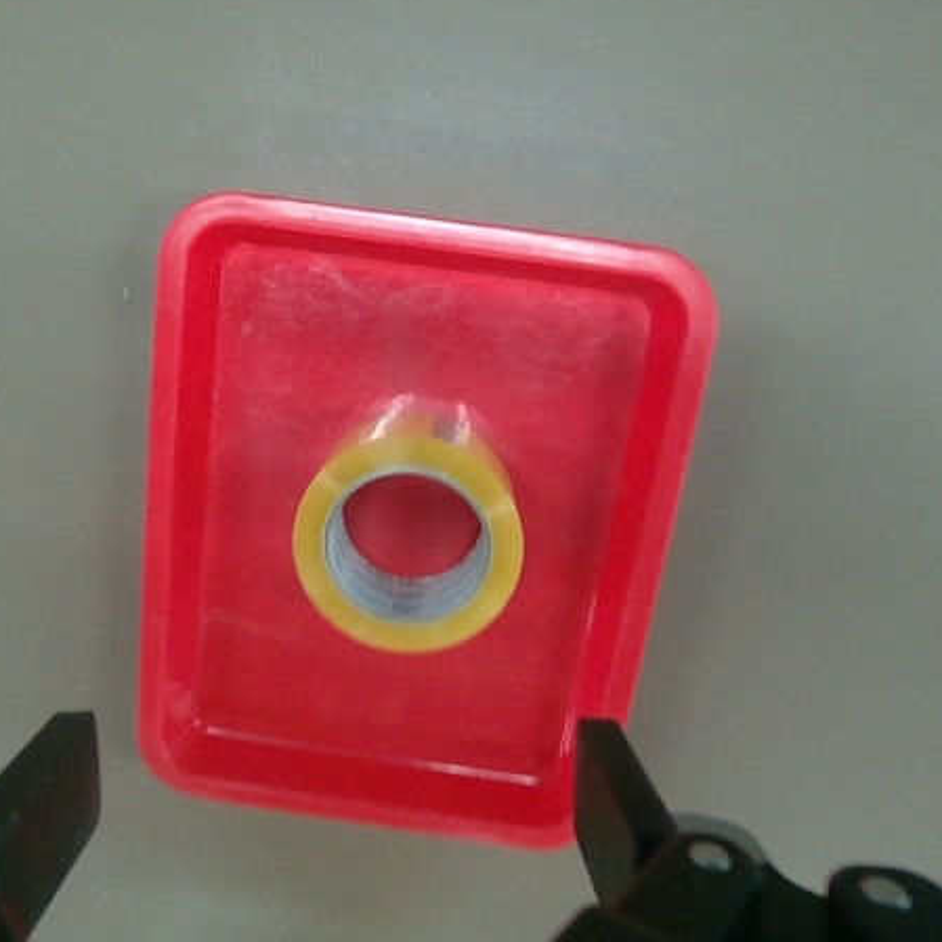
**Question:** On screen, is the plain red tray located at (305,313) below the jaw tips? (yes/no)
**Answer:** no

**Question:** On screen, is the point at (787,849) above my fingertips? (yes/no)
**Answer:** no

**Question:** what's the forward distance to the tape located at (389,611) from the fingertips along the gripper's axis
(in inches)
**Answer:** 10 in

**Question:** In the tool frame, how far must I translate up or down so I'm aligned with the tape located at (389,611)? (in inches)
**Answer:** 2 in down

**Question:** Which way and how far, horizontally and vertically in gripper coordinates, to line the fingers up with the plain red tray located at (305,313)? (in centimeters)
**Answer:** 3 cm to the left; 10 cm up

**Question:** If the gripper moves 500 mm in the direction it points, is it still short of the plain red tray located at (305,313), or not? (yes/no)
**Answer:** no

